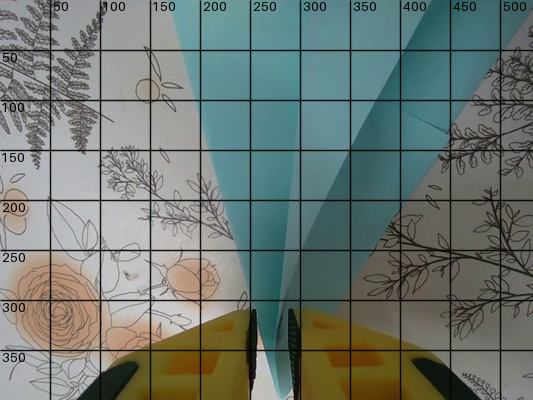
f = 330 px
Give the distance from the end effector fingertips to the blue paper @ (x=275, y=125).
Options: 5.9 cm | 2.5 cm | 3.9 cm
5.9 cm

